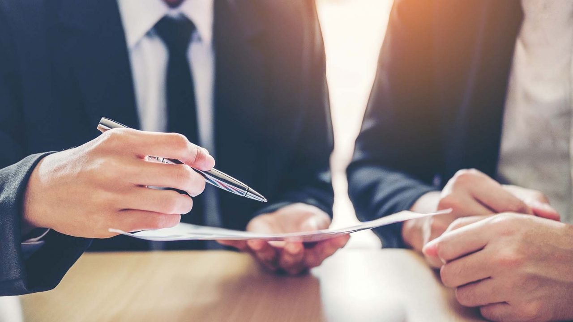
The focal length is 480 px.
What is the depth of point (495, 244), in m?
0.355
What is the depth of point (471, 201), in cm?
41.1
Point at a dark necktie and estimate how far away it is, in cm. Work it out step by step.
Pixel: (180, 90)
Edge pixels: (172, 18), (196, 224)
Size in pixels = sqrt((196 - 172)^2 + (224 - 18)^2) = 207 px
Actual size: about 26.0 cm
Depth = focal length * actual size / size in pixels = 480 * 26.0 / 207 = 60.3 cm
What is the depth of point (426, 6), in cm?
63.9
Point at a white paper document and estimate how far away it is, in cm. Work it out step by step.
Pixel: (237, 234)
Edge pixels: (109, 230), (448, 211)
Size in pixels = sqrt((448 - 109)^2 + (230 - 211)^2) = 340 px
Actual size: about 25.0 cm
Depth = focal length * actual size / size in pixels = 480 * 25.0 / 340 = 35.3 cm
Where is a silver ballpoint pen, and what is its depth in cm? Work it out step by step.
Pixel: (208, 175)
Edge pixels: (100, 122), (266, 201)
Size in pixels = sqrt((266 - 100)^2 + (201 - 122)^2) = 184 px
Actual size: about 13.9 cm
Depth = focal length * actual size / size in pixels = 480 * 13.9 / 184 = 36.3 cm
